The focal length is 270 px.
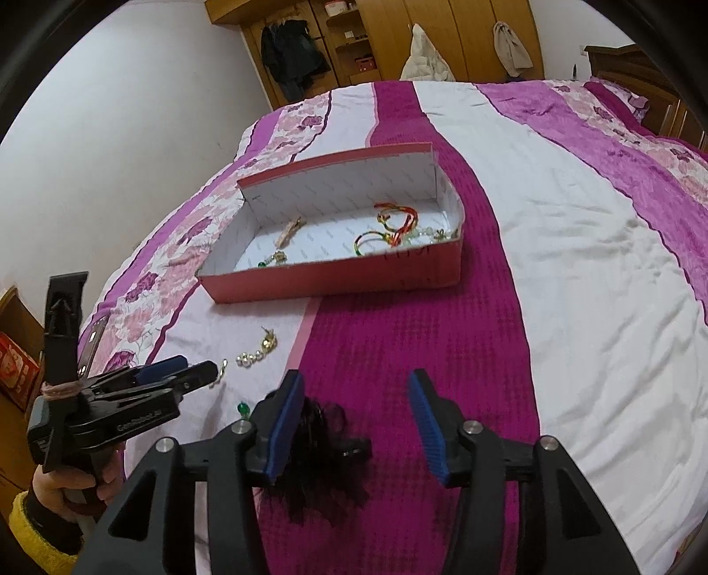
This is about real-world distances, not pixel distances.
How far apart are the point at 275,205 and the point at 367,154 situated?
0.154 m

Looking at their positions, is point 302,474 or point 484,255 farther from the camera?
point 484,255

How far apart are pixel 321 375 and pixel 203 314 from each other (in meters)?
0.184

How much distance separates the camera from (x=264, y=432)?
76mm

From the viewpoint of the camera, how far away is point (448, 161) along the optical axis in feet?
1.334

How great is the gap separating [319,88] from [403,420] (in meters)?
3.299

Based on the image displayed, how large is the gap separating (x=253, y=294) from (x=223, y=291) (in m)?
0.038

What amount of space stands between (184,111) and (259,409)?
96.77 inches

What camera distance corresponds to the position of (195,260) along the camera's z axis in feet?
1.298

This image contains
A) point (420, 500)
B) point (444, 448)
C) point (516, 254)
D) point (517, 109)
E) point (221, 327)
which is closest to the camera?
point (444, 448)

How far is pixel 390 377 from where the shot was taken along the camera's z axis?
0.184m

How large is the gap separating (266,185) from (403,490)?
0.374 metres

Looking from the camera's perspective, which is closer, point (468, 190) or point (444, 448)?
point (444, 448)

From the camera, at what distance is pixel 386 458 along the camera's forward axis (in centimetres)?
14.8

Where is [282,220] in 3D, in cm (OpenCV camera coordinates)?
(-10.8, -12.9, 38.3)

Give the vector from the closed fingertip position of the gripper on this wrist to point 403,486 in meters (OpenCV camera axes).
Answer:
(0.028, 0.070, 0.005)

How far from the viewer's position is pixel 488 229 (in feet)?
0.853

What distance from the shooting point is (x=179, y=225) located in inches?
21.89

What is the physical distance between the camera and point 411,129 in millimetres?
618

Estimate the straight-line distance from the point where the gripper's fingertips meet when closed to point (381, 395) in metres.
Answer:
0.056

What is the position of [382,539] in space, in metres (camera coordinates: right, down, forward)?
(0.017, 0.134, 0.114)

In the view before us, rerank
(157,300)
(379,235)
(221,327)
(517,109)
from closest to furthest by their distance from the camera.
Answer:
1. (221,327)
2. (379,235)
3. (157,300)
4. (517,109)

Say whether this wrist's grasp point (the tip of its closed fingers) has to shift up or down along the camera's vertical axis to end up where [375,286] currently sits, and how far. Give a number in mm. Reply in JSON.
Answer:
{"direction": "up", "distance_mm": 54}

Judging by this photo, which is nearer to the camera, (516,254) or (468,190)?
(516,254)

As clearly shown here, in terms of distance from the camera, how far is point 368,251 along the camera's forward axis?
0.284 m

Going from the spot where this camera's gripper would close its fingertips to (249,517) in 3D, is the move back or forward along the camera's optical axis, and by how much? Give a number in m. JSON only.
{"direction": "back", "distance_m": 0.085}

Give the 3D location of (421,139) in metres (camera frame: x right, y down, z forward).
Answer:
(0.155, -0.391, 0.531)
